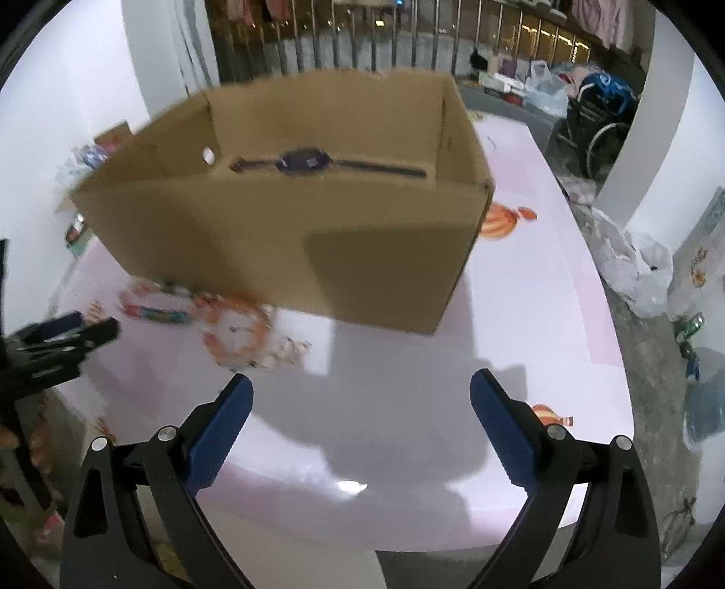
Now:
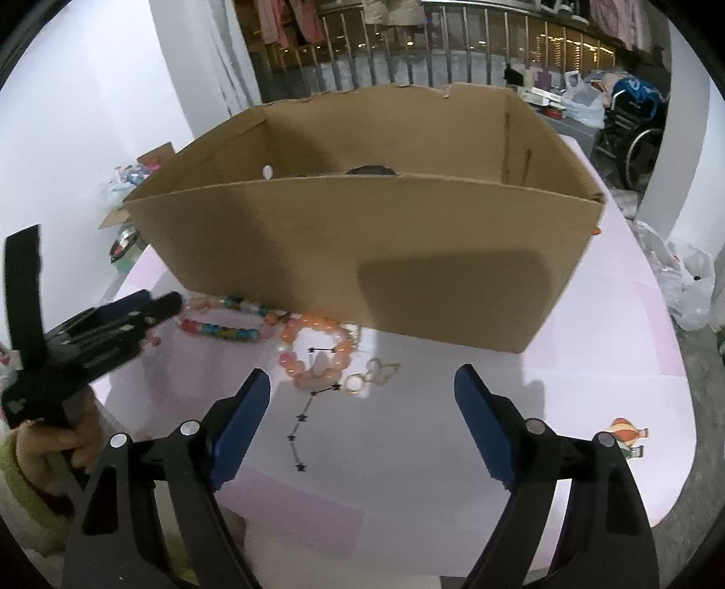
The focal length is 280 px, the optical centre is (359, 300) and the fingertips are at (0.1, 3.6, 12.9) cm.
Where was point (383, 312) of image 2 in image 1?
[304, 296]
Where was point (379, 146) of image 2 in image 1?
[316, 130]
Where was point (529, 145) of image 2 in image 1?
[451, 133]
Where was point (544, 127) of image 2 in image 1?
[464, 117]
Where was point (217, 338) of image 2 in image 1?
[154, 321]
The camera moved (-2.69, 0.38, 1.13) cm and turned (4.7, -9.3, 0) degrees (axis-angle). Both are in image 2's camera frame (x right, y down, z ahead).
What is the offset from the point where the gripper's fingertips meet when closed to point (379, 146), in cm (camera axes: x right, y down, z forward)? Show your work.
Match in image 1: (316, 130)
Lens distortion: too large to triangulate
Depth ≈ 28.7 cm
Right of the camera ≈ 2.3 cm
Down from the camera ≈ -17.7 cm
From the fingertips = (right, down, depth) − fingertips = (2.3, -17.7, 28.7) − (0.1, 3.6, 12.9) = (2.2, -21.3, 15.8) cm
Would closing now pinch that exact spot? no
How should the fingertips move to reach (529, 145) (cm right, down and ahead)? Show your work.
Match in image 1: (451, 133)
Lens distortion: too large to triangulate
Depth ≈ 14.7 cm
Right of the camera ≈ 11.9 cm
Down from the camera ≈ -10.8 cm
From the fingertips = (right, down, depth) − fingertips = (11.9, -10.8, 14.7) − (0.1, 3.6, 12.9) = (11.8, -14.4, 1.8) cm
Would closing now pinch that exact spot? no
